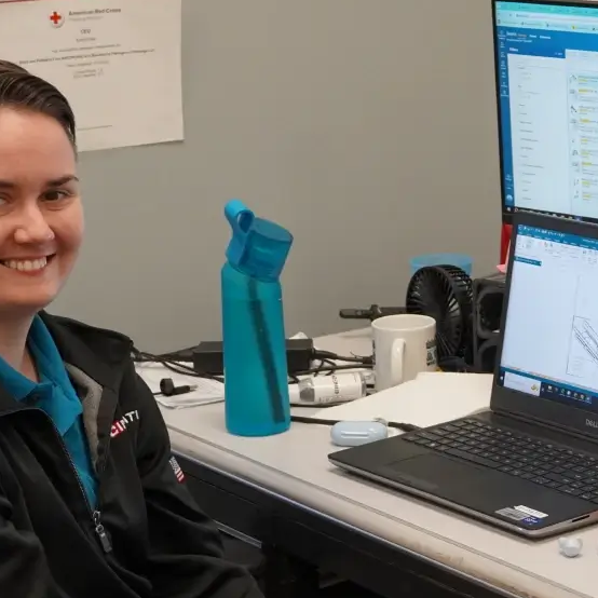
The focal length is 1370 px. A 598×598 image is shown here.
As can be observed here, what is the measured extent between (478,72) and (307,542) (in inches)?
48.3

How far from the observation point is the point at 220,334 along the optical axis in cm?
234

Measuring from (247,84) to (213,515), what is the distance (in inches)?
32.3

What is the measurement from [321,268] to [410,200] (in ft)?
0.74

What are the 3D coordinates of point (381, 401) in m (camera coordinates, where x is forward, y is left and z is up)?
(1.85, -0.11, -0.14)

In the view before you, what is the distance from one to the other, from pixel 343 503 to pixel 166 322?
787mm

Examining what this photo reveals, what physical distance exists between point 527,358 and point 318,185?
2.53 feet

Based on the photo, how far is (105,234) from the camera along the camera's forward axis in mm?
2162

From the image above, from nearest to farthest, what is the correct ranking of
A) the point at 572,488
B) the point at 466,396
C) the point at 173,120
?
1. the point at 572,488
2. the point at 466,396
3. the point at 173,120

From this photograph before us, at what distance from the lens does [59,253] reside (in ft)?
4.65

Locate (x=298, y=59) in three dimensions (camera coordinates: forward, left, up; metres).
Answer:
(2.33, 0.00, 0.40)

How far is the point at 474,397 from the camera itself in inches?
72.3

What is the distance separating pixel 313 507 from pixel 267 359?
26cm

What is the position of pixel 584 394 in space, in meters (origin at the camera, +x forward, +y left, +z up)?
(1.64, -0.34, -0.11)

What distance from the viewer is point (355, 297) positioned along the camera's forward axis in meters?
2.47

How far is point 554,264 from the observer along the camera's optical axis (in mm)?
1666

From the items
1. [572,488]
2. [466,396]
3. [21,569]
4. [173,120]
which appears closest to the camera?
[21,569]

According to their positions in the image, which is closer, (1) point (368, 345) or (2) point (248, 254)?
(2) point (248, 254)

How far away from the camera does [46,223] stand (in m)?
1.38

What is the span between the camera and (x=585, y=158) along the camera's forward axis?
1888 millimetres

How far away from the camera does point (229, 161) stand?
7.47ft

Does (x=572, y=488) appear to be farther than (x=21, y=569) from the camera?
Yes

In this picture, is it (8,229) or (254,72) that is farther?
(254,72)
